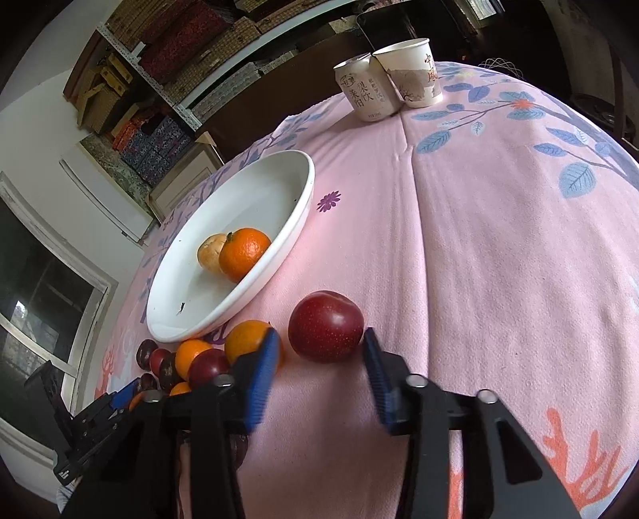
- lens-to-spot at pixel [137, 215] distance: 123 cm
- larger camera distance the spot at pixel [479, 101] or the spot at pixel [396, 115]: The spot at pixel [396, 115]
- the spot at pixel [470, 266] distance from viewpoint: 11 cm
- closest to lens, the spot at pixel [415, 345] or the spot at pixel [155, 146]: The spot at pixel [415, 345]
- range to the spot at pixel [110, 271]: 102 cm
